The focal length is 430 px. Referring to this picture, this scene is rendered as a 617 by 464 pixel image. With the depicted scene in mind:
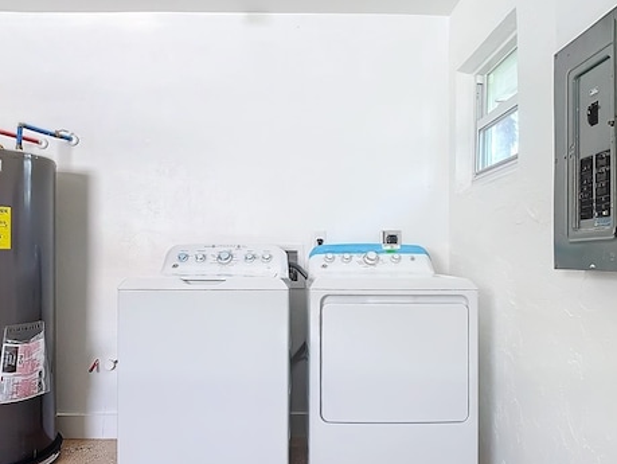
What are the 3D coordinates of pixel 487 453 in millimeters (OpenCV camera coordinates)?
(718, 894, 1699)

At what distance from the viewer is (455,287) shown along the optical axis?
152cm

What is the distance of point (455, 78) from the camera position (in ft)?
7.13

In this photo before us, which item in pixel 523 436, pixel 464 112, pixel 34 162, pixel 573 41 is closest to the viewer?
pixel 573 41

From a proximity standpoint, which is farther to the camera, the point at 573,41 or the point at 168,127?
the point at 168,127

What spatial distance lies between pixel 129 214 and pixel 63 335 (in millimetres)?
699

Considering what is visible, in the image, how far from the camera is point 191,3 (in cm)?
215

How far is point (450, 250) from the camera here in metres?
2.19

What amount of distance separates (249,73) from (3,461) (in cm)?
204

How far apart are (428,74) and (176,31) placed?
1302 mm

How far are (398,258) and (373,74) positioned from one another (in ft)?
3.37

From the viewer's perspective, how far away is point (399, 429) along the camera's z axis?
57.3 inches

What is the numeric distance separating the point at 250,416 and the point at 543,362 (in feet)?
3.18

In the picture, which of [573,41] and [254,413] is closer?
[573,41]

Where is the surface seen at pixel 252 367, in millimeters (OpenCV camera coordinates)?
(-198, 476, 1478)

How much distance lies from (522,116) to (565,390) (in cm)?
88

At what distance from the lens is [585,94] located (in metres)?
1.05

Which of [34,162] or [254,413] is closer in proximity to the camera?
[254,413]

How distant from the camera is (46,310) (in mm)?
1837

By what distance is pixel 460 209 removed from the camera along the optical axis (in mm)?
2073

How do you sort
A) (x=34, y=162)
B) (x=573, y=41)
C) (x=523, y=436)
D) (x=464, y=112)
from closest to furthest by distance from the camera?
(x=573, y=41)
(x=523, y=436)
(x=34, y=162)
(x=464, y=112)

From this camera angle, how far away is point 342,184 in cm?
223

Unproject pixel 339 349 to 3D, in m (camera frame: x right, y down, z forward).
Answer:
(0.11, 0.41, 1.49)
